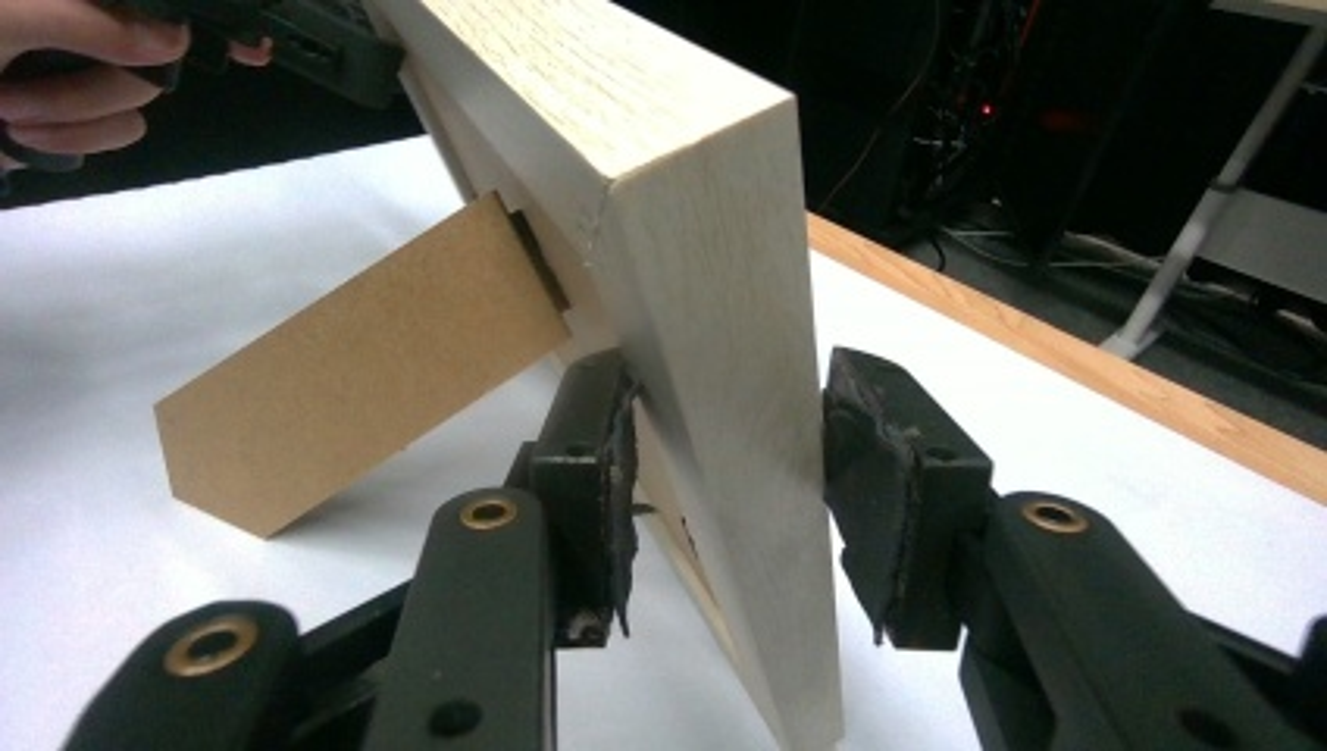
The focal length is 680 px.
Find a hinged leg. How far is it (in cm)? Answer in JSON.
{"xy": [361, 377], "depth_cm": 21.1}
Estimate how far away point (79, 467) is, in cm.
26.7
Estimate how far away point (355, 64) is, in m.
0.234
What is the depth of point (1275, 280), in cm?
134.5
